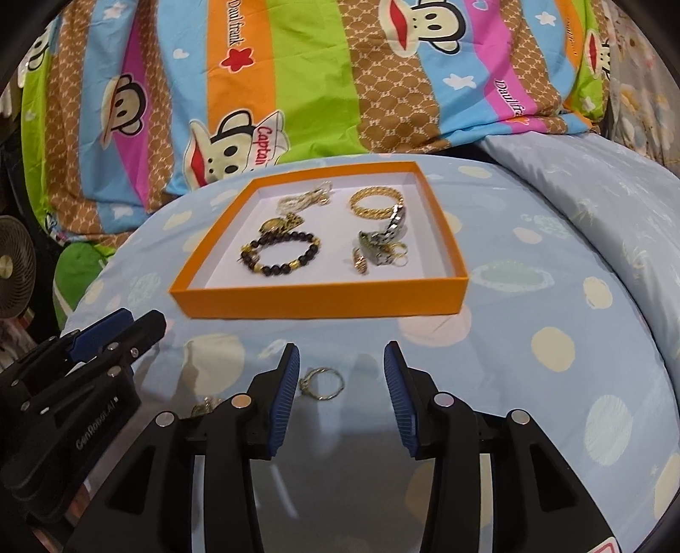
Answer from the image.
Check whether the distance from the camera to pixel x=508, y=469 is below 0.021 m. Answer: no
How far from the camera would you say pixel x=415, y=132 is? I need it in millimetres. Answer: Approximately 379 mm.
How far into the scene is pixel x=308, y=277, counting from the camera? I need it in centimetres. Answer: The depth is 20.6 cm.
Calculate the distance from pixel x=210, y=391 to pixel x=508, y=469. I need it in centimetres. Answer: Close to 16.1 cm.
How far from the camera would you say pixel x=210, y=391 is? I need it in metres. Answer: Maybe 0.143 m.
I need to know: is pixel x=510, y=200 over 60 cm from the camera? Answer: no
